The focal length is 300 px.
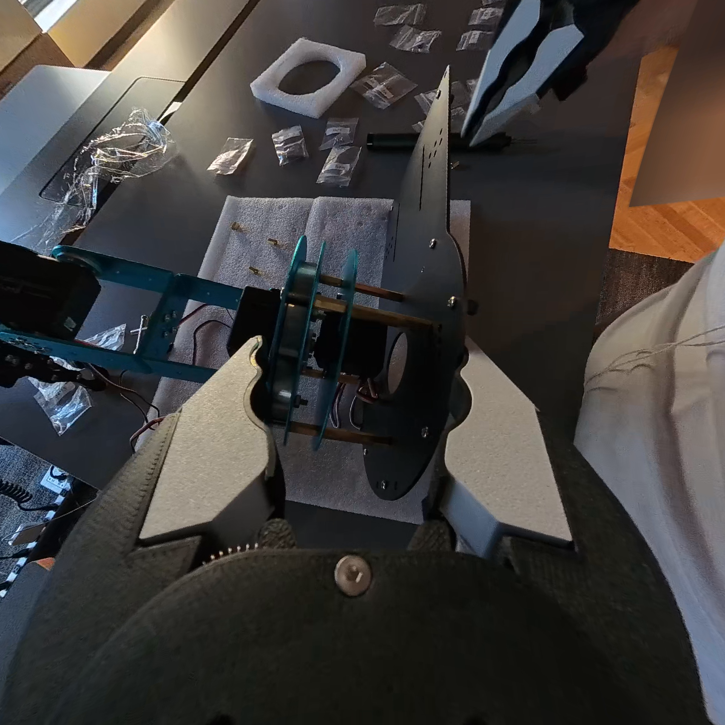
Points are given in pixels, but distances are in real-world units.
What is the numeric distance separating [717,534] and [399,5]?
0.702m

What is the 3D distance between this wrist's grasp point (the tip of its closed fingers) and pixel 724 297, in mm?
199

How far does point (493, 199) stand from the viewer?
319 millimetres

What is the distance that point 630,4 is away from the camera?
0.722 ft

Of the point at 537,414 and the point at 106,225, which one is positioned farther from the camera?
the point at 106,225

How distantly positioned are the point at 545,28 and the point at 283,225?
28.8 cm

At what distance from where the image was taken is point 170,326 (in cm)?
17.9

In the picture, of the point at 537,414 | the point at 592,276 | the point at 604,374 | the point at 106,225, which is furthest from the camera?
the point at 106,225

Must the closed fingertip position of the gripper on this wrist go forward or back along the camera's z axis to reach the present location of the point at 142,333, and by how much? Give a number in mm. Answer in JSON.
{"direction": "forward", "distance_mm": 162}

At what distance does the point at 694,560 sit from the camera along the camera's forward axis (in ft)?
0.508

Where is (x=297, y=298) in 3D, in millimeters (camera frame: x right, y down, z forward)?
(-29, -29, 138)

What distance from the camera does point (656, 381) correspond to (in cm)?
18.6

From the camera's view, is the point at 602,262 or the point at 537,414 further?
the point at 602,262

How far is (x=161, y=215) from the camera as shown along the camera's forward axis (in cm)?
37.5

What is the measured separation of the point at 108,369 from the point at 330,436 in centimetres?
27.7

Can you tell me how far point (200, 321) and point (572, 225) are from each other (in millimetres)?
383

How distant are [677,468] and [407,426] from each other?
147 millimetres

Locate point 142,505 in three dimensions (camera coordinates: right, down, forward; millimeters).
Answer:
(-47, 30, 65)

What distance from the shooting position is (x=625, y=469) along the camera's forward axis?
189mm

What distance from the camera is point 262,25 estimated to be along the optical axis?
49.0 cm

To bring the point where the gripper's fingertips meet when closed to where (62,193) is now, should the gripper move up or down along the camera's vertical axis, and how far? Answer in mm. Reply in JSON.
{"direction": "up", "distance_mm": 214}

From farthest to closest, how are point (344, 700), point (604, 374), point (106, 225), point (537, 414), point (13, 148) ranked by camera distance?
point (13, 148)
point (106, 225)
point (604, 374)
point (537, 414)
point (344, 700)

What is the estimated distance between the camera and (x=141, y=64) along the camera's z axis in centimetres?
49.7

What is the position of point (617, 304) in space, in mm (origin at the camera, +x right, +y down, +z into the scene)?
(1103, -249, 1316)

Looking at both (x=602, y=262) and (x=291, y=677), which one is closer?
(x=291, y=677)

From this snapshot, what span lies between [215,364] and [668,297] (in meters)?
0.365

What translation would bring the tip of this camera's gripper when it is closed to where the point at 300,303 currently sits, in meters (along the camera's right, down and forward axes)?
(-0.028, -0.013, -0.013)
